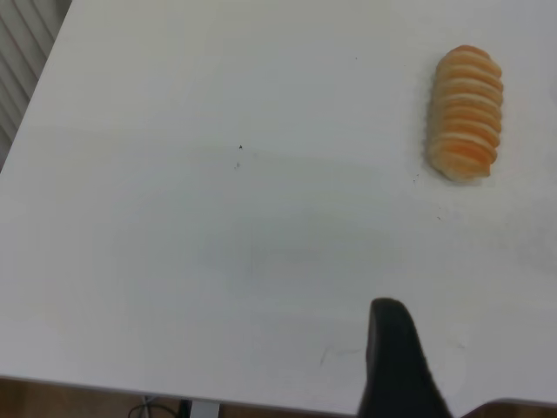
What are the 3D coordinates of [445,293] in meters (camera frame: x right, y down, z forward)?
(0.133, 0.065, 0.444)

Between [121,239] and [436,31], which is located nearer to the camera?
[121,239]

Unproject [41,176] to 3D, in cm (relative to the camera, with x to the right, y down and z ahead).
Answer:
(-22.0, -3.5, 48.7)

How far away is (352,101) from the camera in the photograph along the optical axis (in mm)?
537

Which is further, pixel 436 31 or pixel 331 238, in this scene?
pixel 436 31

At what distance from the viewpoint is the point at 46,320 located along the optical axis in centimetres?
42.6

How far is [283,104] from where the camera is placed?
0.532 m

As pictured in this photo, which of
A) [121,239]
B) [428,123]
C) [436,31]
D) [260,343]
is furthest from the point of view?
[436,31]

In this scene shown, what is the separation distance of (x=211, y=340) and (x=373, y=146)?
0.236 meters

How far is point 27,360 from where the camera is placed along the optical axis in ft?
1.351

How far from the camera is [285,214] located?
47.5 centimetres

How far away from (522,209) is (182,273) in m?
0.307

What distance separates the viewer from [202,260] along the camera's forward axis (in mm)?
452

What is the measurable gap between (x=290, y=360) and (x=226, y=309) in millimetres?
66

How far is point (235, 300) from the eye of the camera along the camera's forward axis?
1.433 ft

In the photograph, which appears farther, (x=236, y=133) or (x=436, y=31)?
(x=436, y=31)

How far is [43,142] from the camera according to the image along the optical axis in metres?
0.504

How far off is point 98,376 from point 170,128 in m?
0.234

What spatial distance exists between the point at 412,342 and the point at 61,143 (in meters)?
0.473

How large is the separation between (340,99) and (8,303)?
0.352 meters

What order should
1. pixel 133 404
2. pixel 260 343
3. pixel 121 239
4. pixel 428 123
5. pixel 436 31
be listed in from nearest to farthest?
pixel 260 343
pixel 121 239
pixel 428 123
pixel 436 31
pixel 133 404

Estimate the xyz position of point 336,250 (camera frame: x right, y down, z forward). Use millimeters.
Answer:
(45, 30, 459)

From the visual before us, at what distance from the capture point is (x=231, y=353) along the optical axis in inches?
16.42
